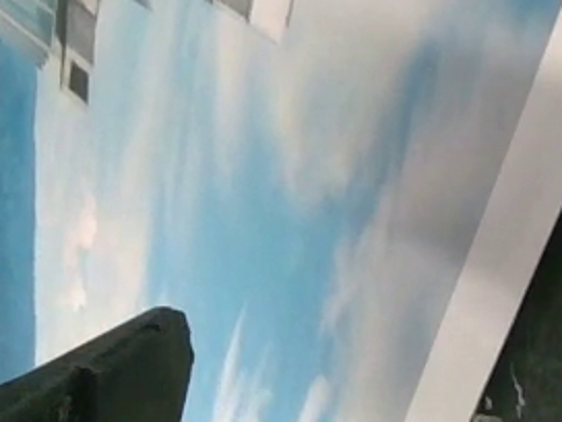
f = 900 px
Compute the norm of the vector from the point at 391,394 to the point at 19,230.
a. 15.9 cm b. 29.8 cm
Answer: a.
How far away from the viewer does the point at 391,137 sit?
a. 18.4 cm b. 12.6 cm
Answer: a.
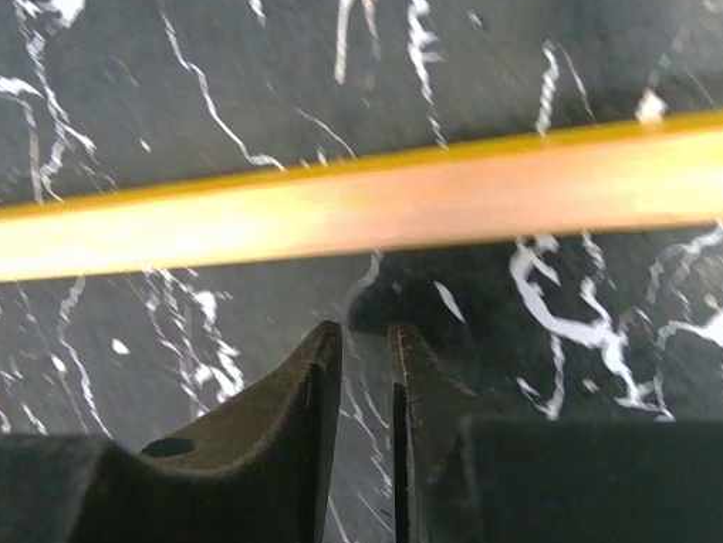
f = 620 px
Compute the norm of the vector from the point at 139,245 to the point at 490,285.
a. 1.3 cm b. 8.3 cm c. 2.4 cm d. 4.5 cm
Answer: b.
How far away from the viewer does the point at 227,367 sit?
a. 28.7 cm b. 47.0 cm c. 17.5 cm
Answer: c.
